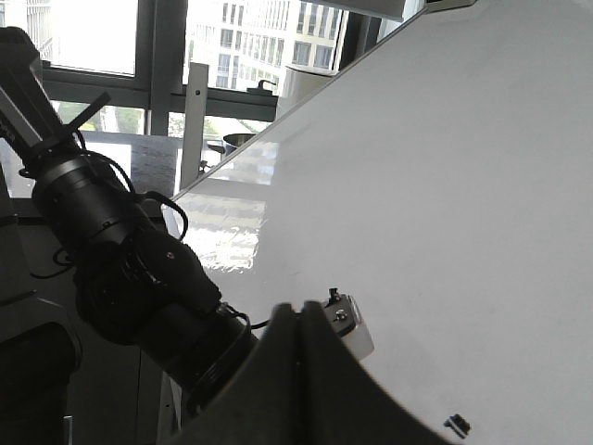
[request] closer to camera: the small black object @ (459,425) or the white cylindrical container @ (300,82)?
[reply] the small black object
